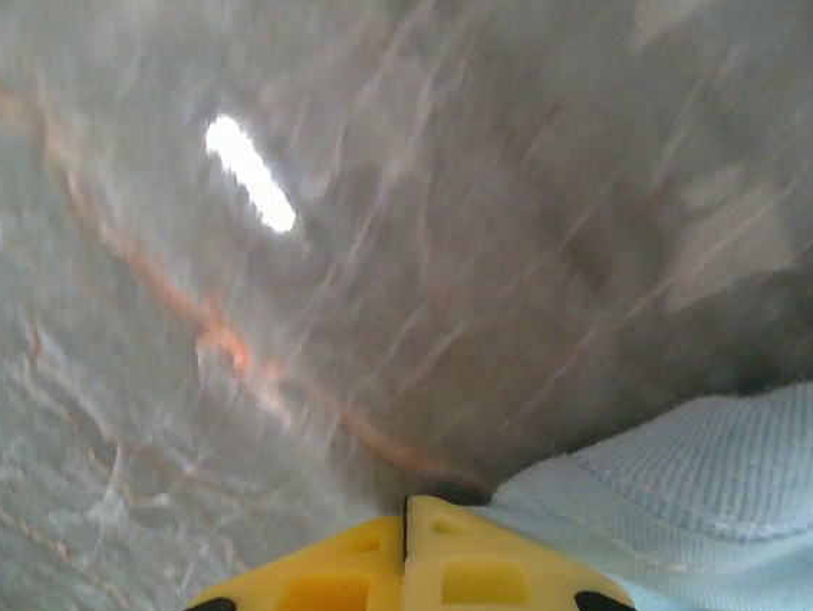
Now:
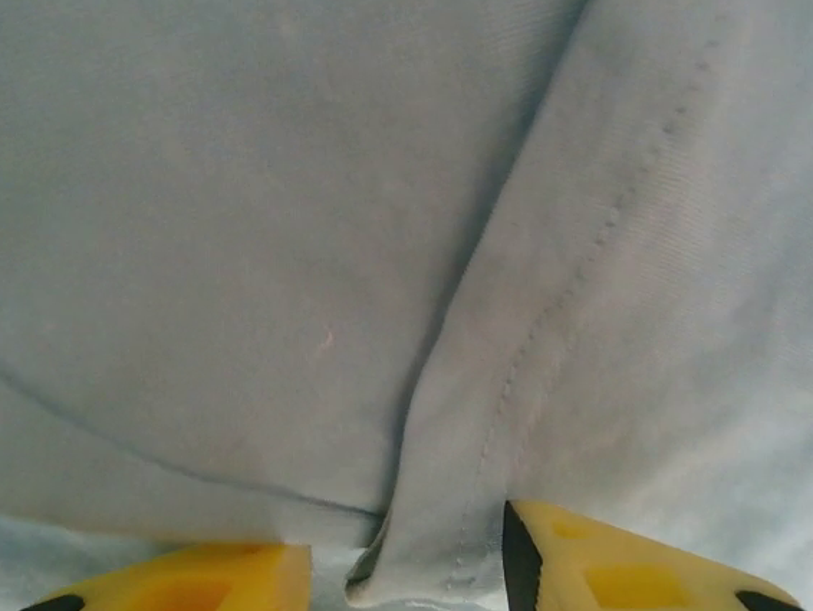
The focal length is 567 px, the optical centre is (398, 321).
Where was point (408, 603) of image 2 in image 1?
out of view
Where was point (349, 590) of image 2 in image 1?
out of view
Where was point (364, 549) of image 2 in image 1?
out of view
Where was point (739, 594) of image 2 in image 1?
on the gripper
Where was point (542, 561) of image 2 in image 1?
on the gripper
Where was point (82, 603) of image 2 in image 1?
on the gripper
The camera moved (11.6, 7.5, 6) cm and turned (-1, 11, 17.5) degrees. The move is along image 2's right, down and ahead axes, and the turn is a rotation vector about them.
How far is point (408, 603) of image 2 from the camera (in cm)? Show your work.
Match in image 1: out of view, so can't triangulate
Depth ≈ 10.1 cm
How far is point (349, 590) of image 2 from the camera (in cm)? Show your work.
Match in image 1: out of view, so can't triangulate
Depth ≈ 9.6 cm
